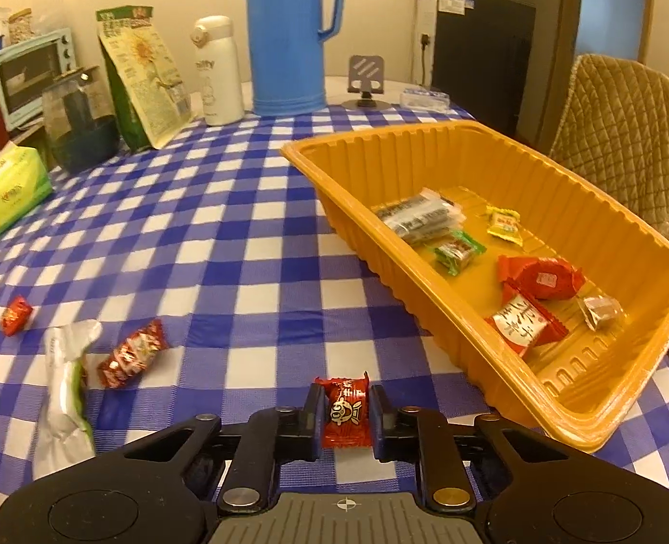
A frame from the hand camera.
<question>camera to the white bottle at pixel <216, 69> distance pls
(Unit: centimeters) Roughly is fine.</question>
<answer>Its depth is about 47 cm.</answer>
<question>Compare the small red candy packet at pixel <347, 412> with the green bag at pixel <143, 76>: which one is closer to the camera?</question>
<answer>Looks like the small red candy packet.</answer>
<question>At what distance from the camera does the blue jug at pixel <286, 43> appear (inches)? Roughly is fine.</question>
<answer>It's 19 in away.</answer>
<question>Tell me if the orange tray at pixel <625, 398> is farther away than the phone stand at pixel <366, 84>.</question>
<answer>No</answer>
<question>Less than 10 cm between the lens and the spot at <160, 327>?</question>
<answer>No</answer>
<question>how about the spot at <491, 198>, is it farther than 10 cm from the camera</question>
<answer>Yes</answer>
